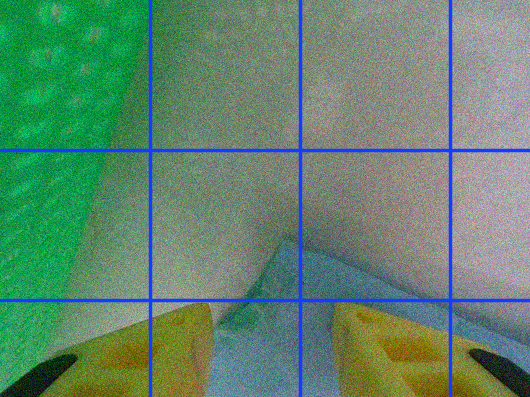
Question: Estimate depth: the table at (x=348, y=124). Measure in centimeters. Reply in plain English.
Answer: 8.8 centimetres, roughly.

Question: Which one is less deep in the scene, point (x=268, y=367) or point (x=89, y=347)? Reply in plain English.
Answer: Point (x=89, y=347), it seems.

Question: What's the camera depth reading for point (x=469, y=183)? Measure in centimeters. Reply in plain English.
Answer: About 8.4 centimetres.

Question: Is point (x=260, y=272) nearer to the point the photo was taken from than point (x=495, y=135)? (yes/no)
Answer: no

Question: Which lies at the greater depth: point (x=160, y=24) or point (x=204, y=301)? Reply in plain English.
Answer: Point (x=204, y=301) is further away.

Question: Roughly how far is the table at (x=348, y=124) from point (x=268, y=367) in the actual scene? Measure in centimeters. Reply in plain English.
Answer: Close to 8.8 centimetres.

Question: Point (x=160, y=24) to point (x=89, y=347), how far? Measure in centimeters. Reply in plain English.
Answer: About 8.4 centimetres.

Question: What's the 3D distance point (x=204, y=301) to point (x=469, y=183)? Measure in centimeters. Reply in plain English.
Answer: Roughly 9.8 centimetres.

